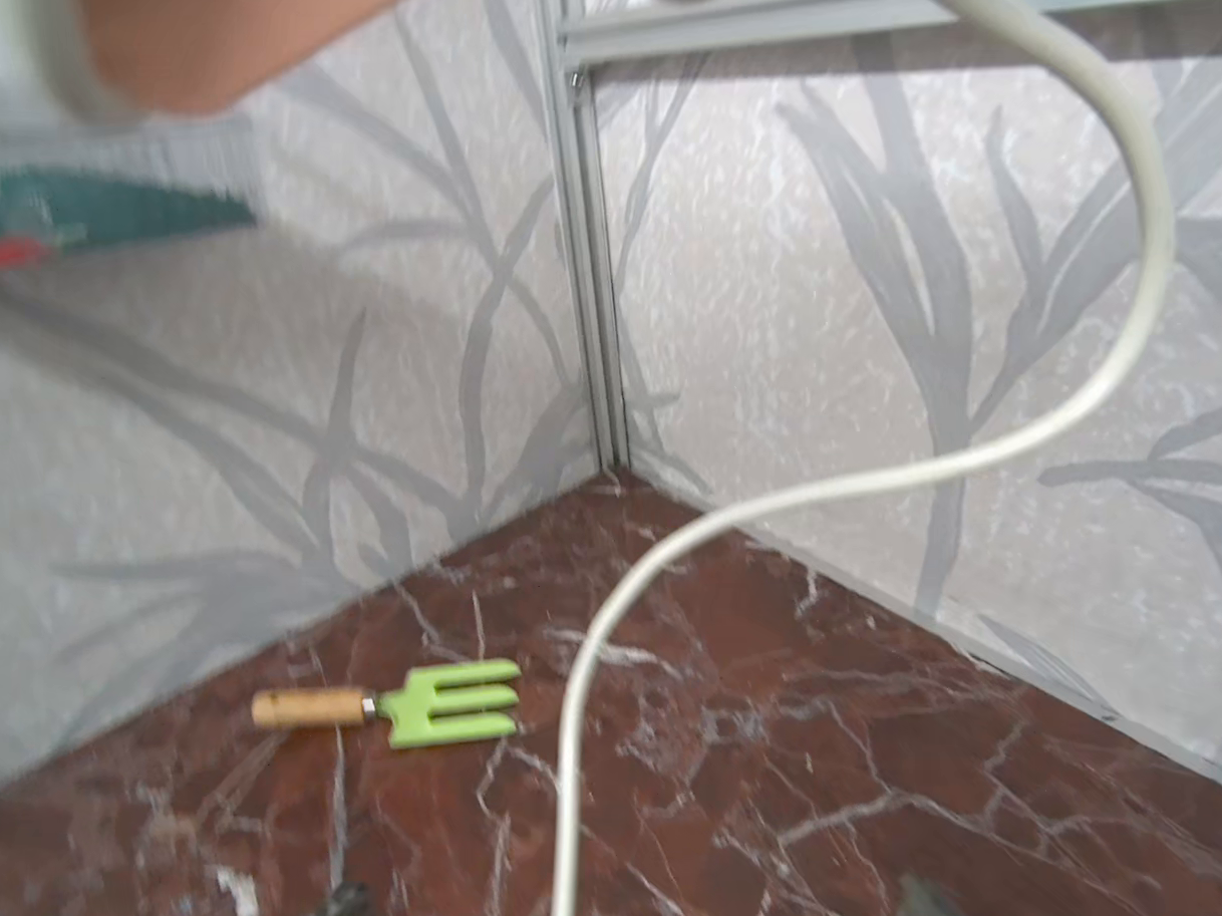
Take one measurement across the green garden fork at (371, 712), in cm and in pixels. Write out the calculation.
Real size ≈ 18.8 cm
Opposite edges: (257, 725), (518, 696)
Apparent size = √((518 − 257)² + (725 − 696)²) = 263 px
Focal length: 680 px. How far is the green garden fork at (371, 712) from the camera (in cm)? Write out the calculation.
Distance = focal length × real size / apparent size = 680 × 18.8 / 263 = 48.6 cm
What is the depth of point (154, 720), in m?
0.528
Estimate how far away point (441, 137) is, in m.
0.581
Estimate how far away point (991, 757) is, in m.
0.428
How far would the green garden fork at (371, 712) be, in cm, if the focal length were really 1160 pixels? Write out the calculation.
Distance = focal length × real size / apparent size = 1160 × 18.8 / 263 = 82.9 cm
